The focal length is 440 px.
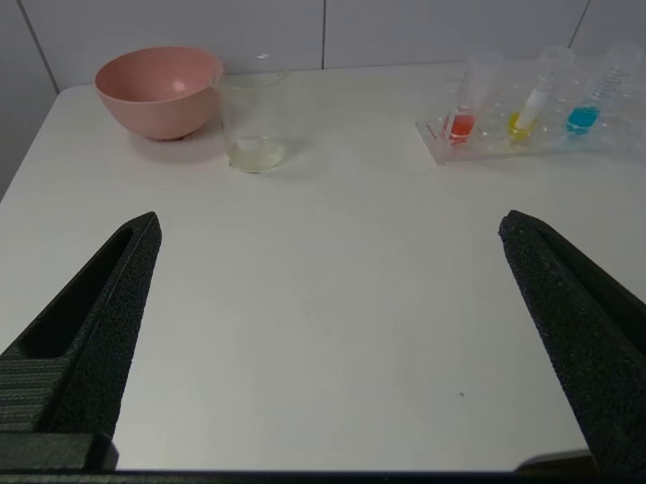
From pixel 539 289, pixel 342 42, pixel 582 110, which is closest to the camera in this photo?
pixel 539 289

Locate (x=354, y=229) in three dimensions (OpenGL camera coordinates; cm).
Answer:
(3.1, 1.2, -42.8)

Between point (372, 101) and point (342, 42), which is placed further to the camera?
point (342, 42)

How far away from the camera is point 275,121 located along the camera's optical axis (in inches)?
18.63

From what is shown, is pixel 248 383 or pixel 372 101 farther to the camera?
pixel 372 101

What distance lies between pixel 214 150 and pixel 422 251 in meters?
0.266

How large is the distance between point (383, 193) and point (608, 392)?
39.3cm

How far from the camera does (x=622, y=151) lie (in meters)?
0.518

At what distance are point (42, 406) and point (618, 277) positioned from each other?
1.490 ft

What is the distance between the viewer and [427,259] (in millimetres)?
406

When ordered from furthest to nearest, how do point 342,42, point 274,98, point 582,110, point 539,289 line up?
1. point 342,42
2. point 582,110
3. point 274,98
4. point 539,289

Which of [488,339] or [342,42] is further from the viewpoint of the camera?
[342,42]

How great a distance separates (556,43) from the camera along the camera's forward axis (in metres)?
0.707

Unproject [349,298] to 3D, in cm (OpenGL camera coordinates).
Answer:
(2.2, -4.9, -37.5)

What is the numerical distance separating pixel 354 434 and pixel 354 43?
21.87 inches

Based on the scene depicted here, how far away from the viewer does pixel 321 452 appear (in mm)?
292

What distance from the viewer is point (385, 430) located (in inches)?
11.94

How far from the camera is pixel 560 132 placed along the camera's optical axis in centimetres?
53.6

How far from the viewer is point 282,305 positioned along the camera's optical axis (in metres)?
0.368

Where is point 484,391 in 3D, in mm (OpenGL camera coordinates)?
(117, -110, -325)

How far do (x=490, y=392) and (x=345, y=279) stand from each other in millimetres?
143

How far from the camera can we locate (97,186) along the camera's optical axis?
45.8 centimetres

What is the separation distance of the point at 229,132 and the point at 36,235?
0.734 ft
